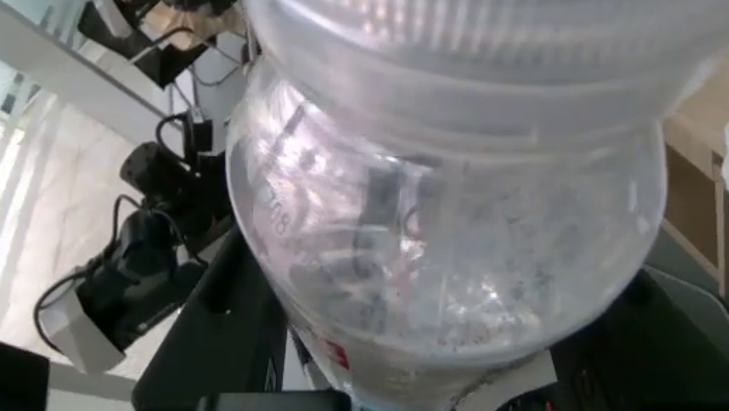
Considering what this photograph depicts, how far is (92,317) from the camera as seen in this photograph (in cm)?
54.3

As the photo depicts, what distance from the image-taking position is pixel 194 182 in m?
0.509

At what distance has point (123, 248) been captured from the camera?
1.703 ft

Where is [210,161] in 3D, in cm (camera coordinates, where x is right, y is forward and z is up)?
(-17.2, 51.0, 5.0)

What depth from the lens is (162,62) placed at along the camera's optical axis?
1.725 metres

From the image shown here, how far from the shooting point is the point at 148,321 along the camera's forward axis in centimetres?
57.5

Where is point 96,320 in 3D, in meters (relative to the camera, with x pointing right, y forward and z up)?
(-0.320, 0.547, -0.137)

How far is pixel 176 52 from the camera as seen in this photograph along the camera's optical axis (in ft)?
5.699

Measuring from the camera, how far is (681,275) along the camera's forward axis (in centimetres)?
97.8

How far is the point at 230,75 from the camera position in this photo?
201.0cm

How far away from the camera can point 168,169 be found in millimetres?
489
